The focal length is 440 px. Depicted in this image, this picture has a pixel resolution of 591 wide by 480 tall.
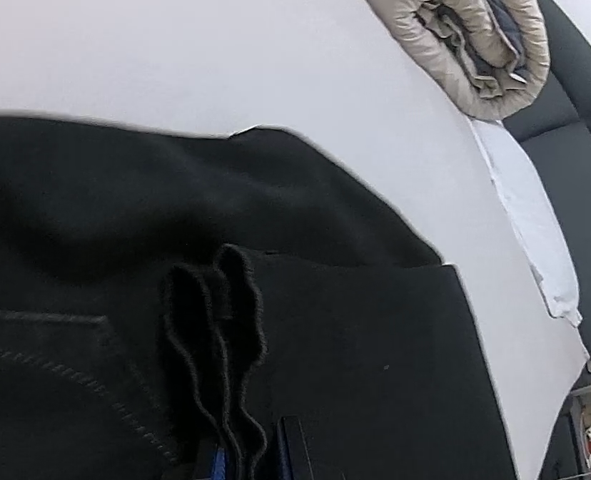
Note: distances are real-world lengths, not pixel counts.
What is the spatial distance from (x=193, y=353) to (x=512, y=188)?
1383 millimetres

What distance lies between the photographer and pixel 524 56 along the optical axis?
1211mm

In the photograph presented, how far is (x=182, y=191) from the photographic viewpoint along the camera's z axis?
0.151 m

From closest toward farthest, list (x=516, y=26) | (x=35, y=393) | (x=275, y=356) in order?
(x=35, y=393) → (x=275, y=356) → (x=516, y=26)

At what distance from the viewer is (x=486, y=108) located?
1.372 m

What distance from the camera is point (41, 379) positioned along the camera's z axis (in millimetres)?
92

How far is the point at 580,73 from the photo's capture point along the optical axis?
5.110 ft

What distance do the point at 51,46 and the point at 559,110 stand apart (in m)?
2.043

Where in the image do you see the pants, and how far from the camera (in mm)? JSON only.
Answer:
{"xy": [216, 329], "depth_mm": 131}

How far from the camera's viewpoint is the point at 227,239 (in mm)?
155

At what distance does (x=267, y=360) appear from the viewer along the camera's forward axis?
0.129m

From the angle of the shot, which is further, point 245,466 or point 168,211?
point 168,211

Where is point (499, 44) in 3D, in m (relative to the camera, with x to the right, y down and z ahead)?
(0.638, -0.634, 1.177)

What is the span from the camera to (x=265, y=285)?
0.470 ft

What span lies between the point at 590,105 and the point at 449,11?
37.79 inches

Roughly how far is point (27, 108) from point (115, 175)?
0.039m

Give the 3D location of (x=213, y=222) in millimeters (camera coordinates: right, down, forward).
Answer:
(-29, -6, 153)

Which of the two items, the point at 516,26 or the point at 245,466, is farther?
the point at 516,26

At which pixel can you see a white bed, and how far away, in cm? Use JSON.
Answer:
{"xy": [48, 1], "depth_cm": 15.2}
